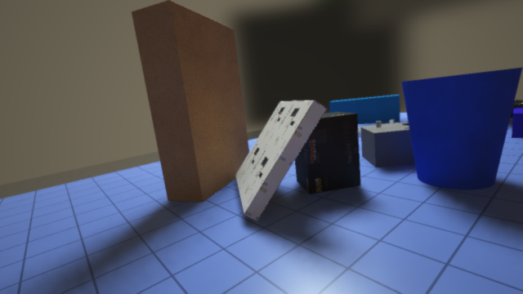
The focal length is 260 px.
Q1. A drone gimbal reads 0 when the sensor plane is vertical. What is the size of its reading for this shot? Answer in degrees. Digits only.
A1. 10

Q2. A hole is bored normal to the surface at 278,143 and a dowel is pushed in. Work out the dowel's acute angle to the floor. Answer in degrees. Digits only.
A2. 38

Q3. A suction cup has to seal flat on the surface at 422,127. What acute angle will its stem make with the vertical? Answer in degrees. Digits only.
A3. 82

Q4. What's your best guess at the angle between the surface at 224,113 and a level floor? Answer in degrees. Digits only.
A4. 90

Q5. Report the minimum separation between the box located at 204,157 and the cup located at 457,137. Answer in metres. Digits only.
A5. 0.199

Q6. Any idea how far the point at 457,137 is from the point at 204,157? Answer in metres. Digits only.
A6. 0.237

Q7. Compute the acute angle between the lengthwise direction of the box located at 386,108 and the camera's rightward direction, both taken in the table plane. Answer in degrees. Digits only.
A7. 28

